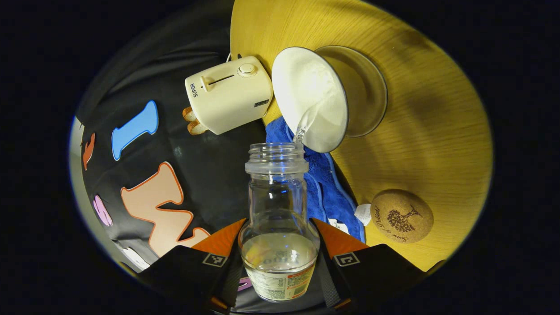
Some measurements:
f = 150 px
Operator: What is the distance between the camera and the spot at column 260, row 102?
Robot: 25.3 centimeters
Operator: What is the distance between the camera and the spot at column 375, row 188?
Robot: 16.2 centimeters
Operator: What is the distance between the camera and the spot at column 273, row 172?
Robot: 8.9 centimeters
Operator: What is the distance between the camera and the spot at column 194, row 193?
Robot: 36.5 centimeters
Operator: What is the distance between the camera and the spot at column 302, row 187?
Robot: 9.6 centimeters
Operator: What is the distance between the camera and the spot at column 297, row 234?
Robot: 8.8 centimeters
